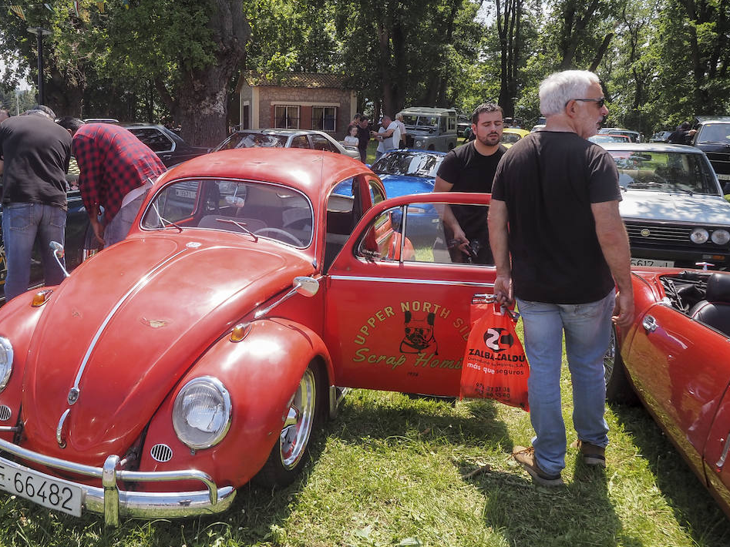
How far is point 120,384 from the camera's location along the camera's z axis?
2666 millimetres

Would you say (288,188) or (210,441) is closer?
(210,441)

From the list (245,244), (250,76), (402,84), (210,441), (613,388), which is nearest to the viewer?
(210,441)

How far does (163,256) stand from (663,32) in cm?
3665

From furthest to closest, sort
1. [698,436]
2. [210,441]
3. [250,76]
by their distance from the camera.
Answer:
[250,76], [698,436], [210,441]

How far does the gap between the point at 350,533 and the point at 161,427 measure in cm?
108

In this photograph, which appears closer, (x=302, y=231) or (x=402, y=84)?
(x=302, y=231)

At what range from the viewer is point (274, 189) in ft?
13.3

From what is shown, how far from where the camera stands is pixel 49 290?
344 centimetres

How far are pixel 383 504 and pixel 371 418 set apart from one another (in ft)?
2.98

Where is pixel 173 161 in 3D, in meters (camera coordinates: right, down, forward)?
(-4.28, -2.51, 13.13)

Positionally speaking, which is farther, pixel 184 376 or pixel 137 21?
pixel 137 21

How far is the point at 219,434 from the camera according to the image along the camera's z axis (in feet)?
8.49

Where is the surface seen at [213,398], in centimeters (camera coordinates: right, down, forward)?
(-68, 56, 265)

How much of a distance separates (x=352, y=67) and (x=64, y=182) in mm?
28873

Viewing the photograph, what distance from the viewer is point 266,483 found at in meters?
3.08

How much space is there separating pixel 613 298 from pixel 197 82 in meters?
11.8

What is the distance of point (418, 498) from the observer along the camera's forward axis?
10.8 ft

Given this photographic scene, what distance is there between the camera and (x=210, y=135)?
44.2 ft

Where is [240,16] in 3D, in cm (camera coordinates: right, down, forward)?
(-283, -581, 1334)

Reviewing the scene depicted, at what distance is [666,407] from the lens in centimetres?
350

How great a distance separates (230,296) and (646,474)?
8.55 ft

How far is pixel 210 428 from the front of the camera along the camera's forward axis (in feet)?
8.50
